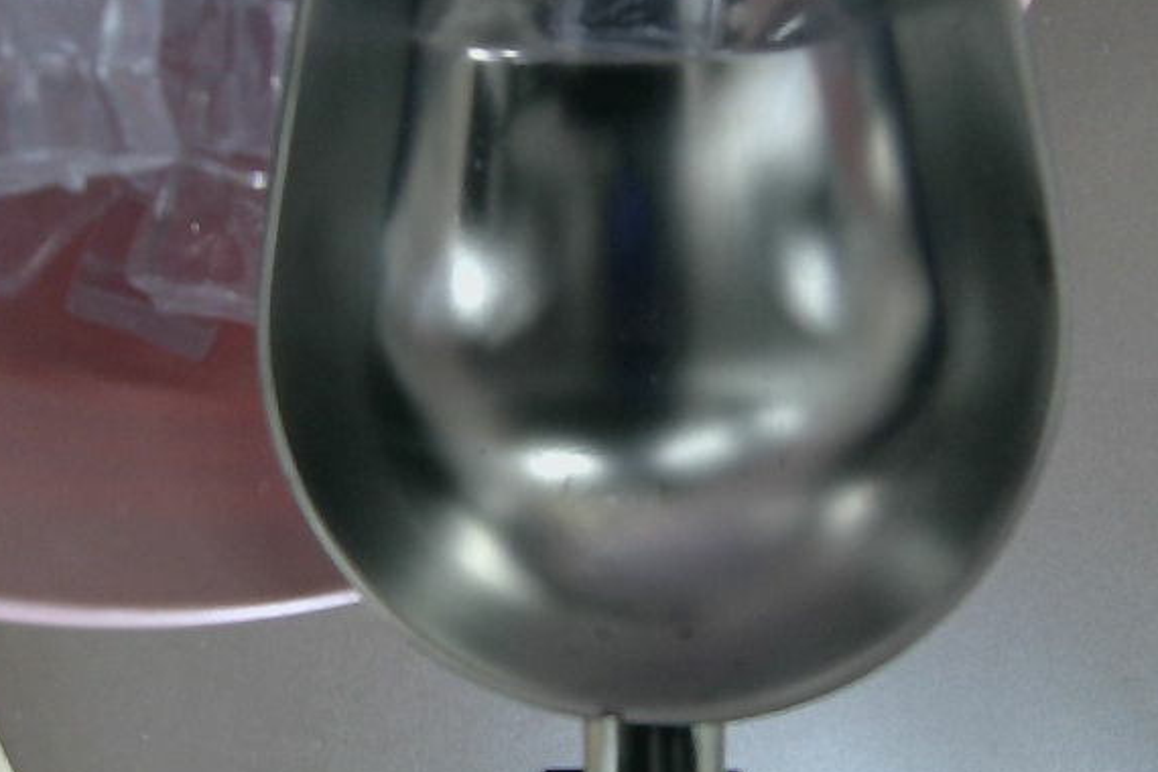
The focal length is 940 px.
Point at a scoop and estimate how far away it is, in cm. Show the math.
Pixel: (661, 433)
Edges: (265, 312), (1057, 312)
Size in pixels = 1057 - 265 = 792 px
Real size ~ 9.9 cm
Distance from the camera = focal length * real size / size in pixels = 940 * 9.9 / 792 = 11.8 cm
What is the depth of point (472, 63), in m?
0.135
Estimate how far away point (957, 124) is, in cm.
12.6
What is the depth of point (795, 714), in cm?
29.4
